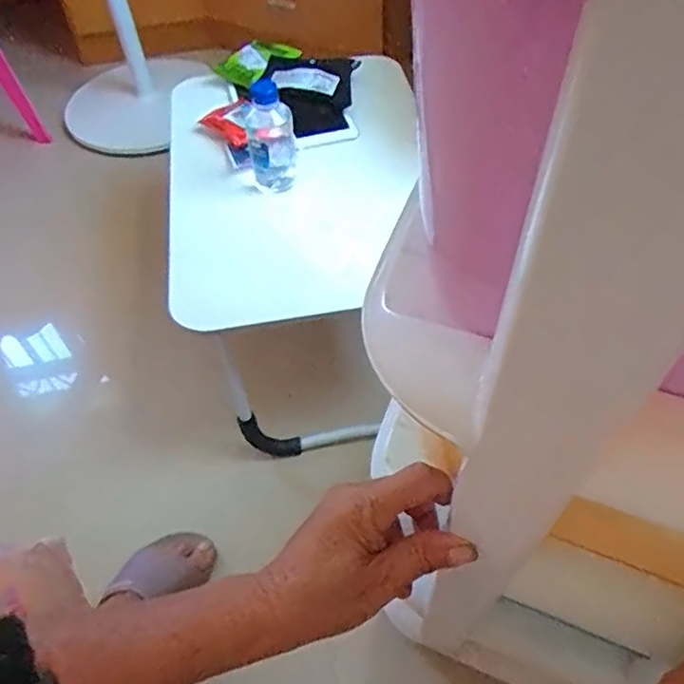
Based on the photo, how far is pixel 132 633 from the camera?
28.9 centimetres

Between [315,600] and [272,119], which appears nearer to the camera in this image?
[315,600]

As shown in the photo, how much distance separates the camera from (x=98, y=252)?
5.097ft

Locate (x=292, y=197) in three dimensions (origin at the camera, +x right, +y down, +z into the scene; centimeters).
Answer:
(-6.9, -20.1, 83.5)

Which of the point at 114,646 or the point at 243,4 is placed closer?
the point at 114,646

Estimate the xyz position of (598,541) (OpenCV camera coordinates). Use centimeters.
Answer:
(15.6, 12.1, 36.5)

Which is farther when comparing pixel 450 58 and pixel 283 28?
pixel 283 28

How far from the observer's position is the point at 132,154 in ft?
4.466

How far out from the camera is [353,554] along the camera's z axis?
306 millimetres

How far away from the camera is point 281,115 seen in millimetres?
737

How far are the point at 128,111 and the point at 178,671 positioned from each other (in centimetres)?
122.0

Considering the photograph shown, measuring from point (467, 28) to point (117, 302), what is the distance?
5.486 ft

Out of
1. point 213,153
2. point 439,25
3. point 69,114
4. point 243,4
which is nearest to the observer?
point 439,25

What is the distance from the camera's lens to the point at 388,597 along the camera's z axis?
1.024 ft

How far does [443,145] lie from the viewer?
0.623 feet

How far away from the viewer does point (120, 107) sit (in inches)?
49.08

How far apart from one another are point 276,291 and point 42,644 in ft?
1.924

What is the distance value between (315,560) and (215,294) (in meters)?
0.507

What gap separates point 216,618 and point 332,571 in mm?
61

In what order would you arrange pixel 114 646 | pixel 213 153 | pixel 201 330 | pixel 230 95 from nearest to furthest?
1. pixel 114 646
2. pixel 201 330
3. pixel 213 153
4. pixel 230 95

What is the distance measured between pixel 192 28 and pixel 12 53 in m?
0.394

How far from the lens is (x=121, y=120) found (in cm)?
126.5

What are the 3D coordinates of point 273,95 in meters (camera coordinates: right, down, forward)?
(-0.082, -0.293, 0.713)
